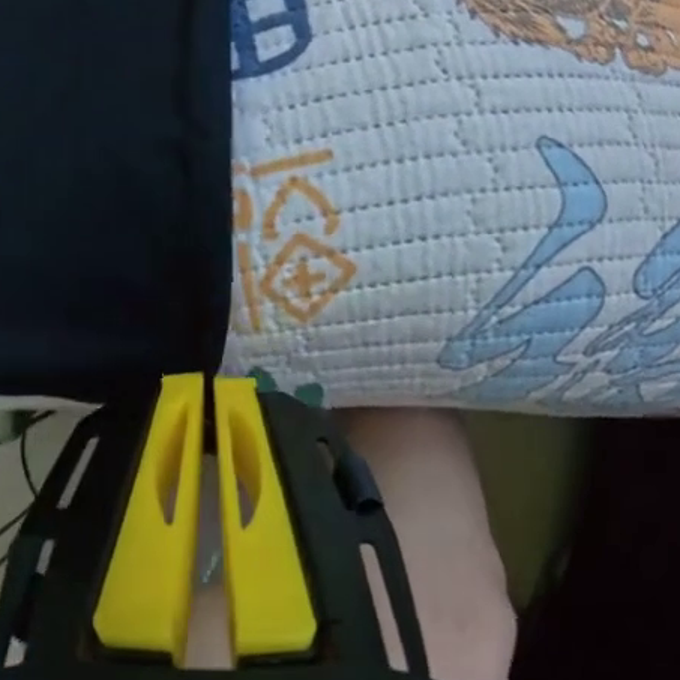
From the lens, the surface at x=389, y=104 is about 15.1 cm away.
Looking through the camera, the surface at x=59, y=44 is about 13.9 cm away.
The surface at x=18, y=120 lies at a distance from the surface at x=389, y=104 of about 16.4 cm.
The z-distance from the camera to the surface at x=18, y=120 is 14.3 cm.
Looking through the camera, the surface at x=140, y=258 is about 15.9 cm away.
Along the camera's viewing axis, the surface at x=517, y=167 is 15.4 cm out.
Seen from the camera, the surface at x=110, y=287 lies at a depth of 16.2 cm.
